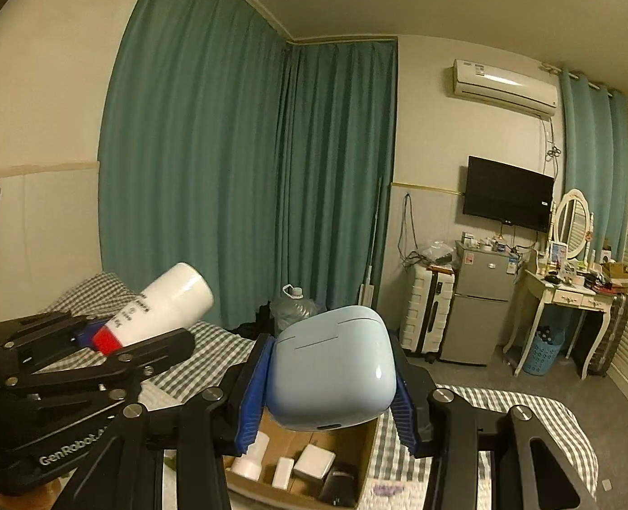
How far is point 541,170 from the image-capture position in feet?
4.963

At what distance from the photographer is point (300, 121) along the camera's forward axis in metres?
2.137

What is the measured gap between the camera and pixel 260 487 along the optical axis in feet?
0.746

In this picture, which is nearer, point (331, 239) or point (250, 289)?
point (250, 289)

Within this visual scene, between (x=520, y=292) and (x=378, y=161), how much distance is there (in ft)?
4.903

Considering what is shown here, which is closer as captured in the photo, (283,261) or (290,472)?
(290,472)

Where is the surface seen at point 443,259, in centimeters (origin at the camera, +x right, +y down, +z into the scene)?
(81.0, 2.2, 161.2)

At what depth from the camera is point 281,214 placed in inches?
90.16

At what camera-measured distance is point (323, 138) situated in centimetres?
212.9

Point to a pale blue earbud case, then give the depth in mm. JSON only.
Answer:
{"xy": [335, 368], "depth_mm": 76}

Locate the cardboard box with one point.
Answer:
(360, 463)

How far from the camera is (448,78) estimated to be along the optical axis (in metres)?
1.665

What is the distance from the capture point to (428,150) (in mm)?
1845

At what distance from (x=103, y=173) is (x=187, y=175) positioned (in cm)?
50.7

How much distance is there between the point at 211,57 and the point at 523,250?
2445 millimetres

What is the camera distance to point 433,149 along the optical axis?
71.91 inches

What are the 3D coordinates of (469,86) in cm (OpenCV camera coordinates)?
(109.4, -124.0, 151.1)

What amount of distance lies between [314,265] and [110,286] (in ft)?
5.589
